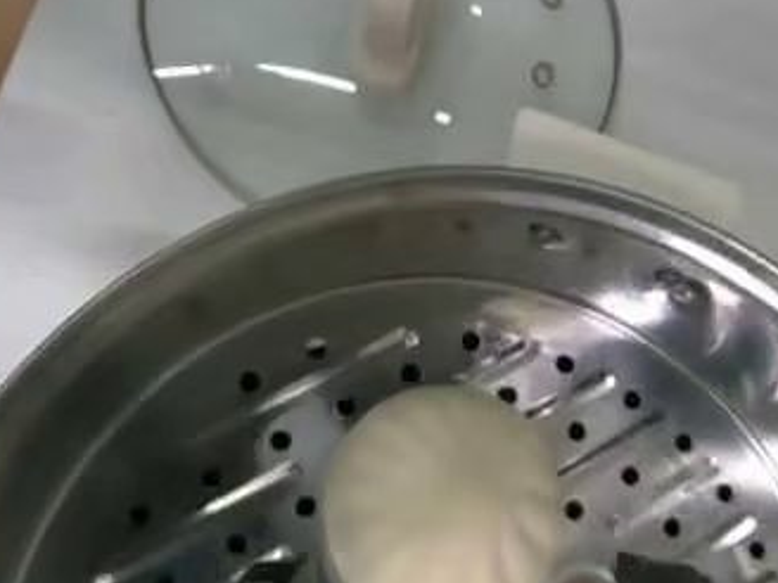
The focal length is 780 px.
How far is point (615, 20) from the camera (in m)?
0.483
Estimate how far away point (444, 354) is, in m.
0.270
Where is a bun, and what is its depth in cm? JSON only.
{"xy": [447, 513], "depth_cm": 21.6}
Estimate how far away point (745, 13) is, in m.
0.506
